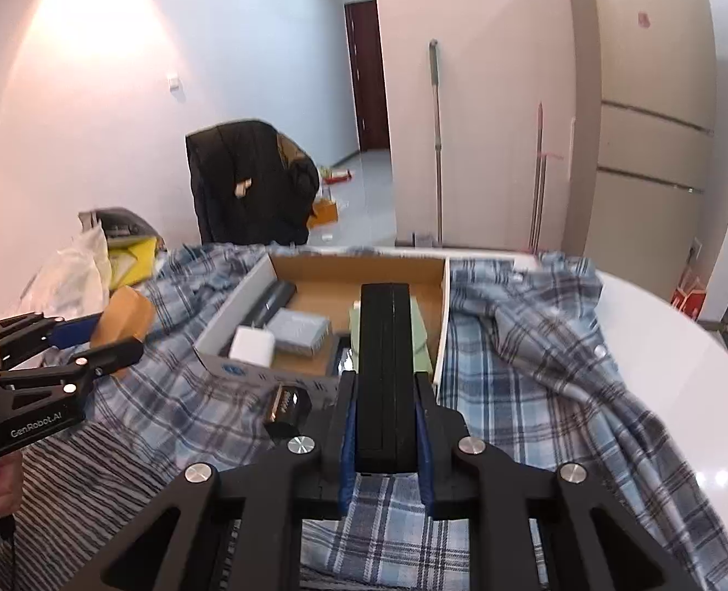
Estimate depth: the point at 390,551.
~180 mm
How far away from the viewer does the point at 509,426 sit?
~250 mm
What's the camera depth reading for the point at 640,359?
~272 mm
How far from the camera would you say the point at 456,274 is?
~420 mm
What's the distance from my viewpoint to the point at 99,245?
~480 mm
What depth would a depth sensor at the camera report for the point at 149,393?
~301 mm
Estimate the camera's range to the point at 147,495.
~188 mm
